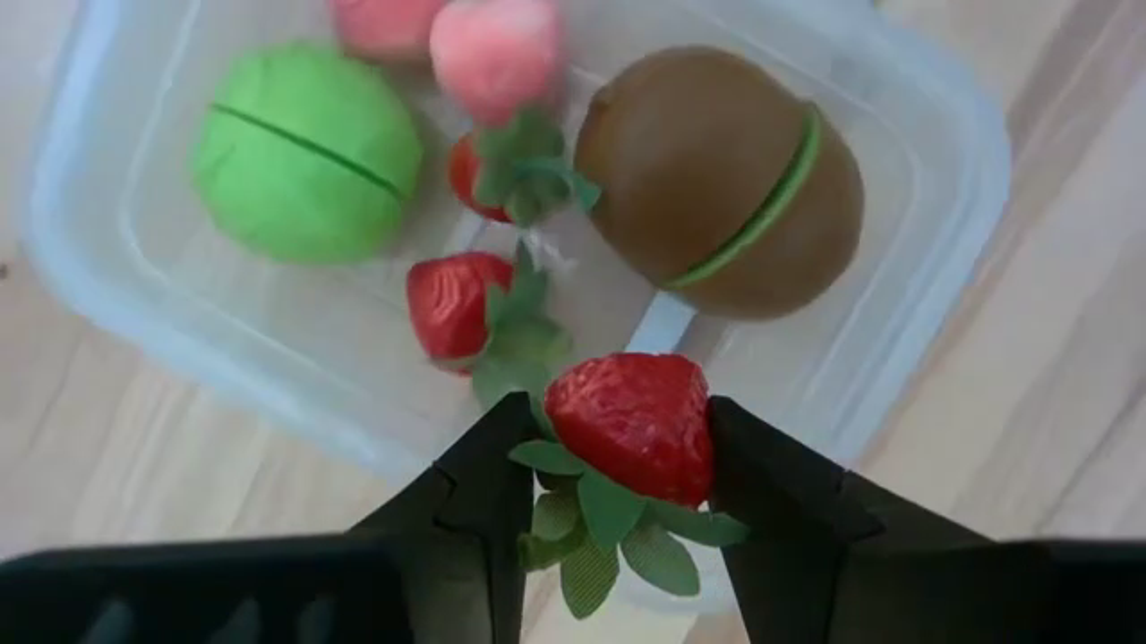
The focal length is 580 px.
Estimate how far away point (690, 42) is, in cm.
15.5
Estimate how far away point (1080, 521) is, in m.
0.165
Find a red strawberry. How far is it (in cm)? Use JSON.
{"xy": [631, 426], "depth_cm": 9.0}
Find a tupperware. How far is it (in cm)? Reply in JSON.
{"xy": [905, 269], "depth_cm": 15.9}
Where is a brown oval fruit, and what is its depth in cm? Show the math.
Position in the image: (720, 183)
Edge pixels: (614, 79), (824, 289)
Apparent size = √((824 − 614)² + (289 − 79)²) = 297 px
Physical size ≈ 6.2 cm
Distance from the camera = focal length × physical size / apparent size = 580 × 6.2 / 297 = 12.1 cm
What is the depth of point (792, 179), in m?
0.110
